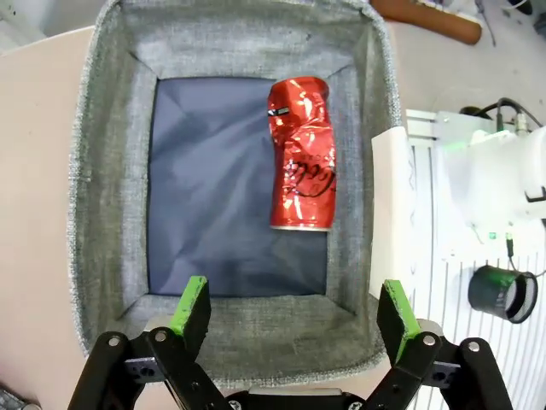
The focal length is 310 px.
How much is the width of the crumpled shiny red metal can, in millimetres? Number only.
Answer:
46
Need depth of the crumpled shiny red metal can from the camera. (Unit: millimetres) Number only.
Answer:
224
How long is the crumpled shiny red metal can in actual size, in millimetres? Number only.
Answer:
117
